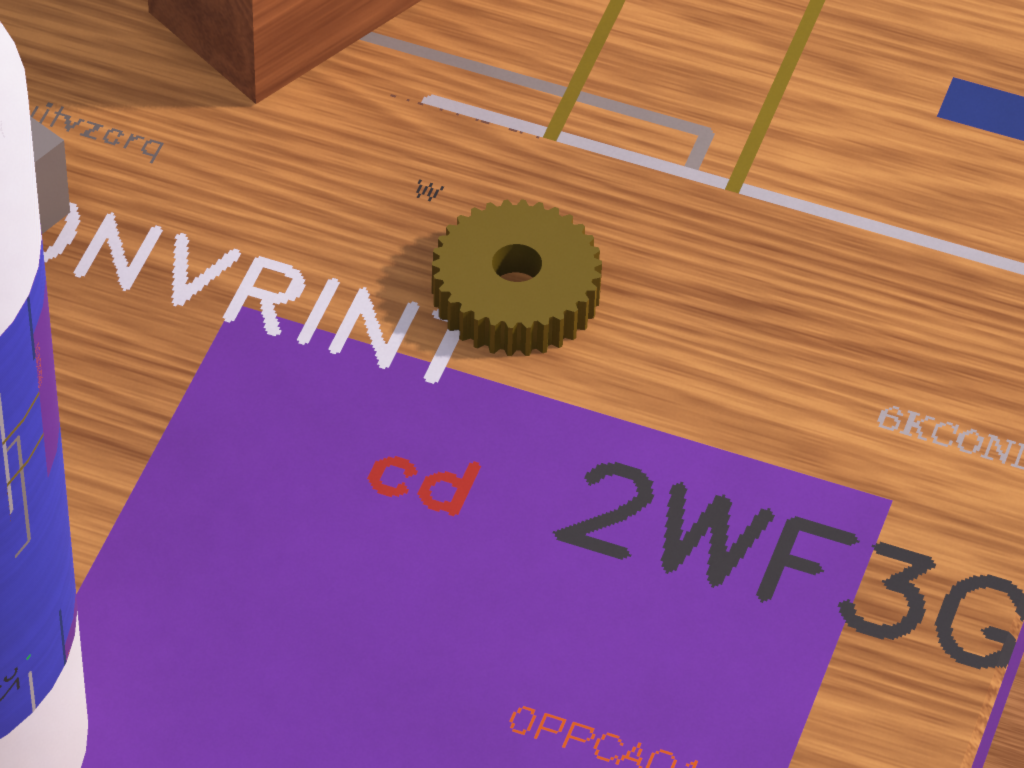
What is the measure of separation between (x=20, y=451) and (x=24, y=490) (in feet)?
0.037

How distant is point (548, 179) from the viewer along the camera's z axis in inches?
37.36

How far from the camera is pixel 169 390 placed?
2.977ft

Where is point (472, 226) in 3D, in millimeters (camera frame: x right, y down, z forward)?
(-9, -35, 926)

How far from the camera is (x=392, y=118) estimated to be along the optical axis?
960 millimetres

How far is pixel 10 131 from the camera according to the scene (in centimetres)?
69.9

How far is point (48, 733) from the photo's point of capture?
0.816 meters

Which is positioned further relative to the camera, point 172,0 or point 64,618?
point 172,0

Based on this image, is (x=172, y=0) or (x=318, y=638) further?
(x=172, y=0)

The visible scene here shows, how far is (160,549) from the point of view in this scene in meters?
0.880

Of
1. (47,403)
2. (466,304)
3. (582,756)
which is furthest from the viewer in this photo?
(466,304)

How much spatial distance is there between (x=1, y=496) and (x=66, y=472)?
5.61 inches

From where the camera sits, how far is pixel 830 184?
950 mm

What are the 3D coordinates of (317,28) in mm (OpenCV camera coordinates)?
(-45, -81, 959)

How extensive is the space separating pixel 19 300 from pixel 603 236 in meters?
0.240

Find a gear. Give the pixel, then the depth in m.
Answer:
(510, 303), 0.913 m

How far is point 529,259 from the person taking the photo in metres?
0.926

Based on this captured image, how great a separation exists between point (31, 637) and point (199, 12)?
216 millimetres
